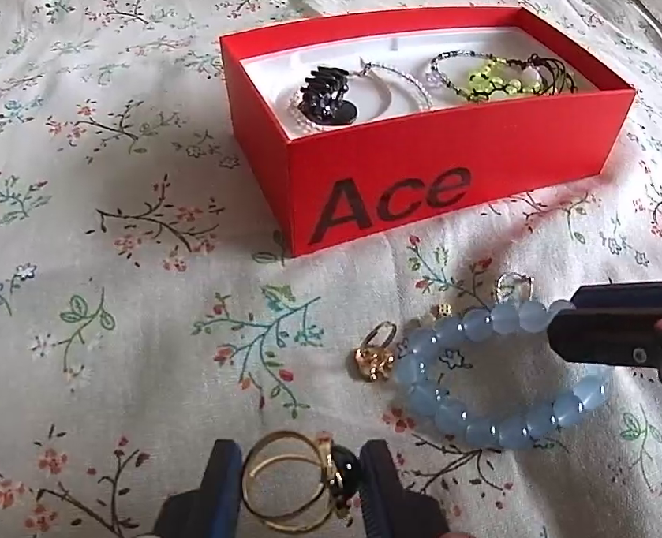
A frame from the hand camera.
The picture puts the red box at pixel (443, 184) at a depth of 7.6 inches.
The depth offset of the spot at pixel (208, 204) relative to the dark stone at pixel (345, 472) is 3.8 inches.
The floral bedspread at pixel (18, 278) sits 6.5 inches from the camera.
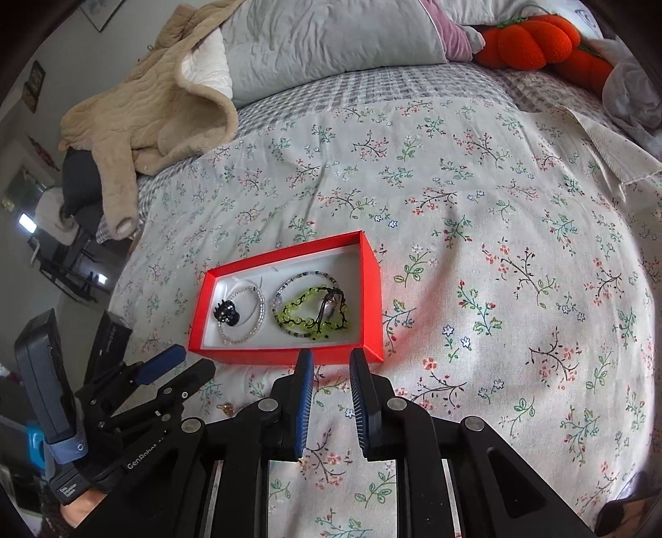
The picture puts the spot at pixel (458, 178) at a depth of 10.6 inches.
The depth offset of the beige fleece jacket at pixel (157, 108) relative to the spot at pixel (413, 414) is 20.0 inches.
The spot at pixel (185, 171) sits 19.0 inches from the camera.
